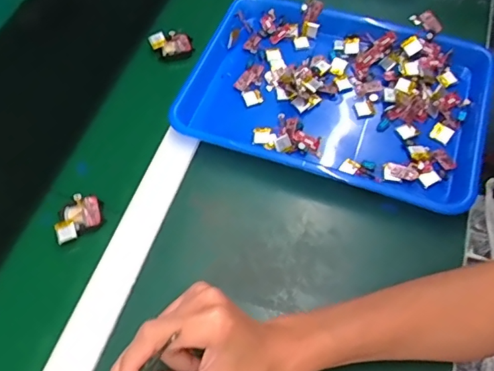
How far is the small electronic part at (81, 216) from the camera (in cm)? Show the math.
Endpoints: (76, 193), (75, 239)
Actual size ≈ 4.9 cm
Size in pixels = √((76 - 75)² + (239 - 193)²) = 46 px
Focal length ≈ 500 px
Distance = focal length · actual size / size in pixels = 500 · 4.9 / 46 = 53.3 cm
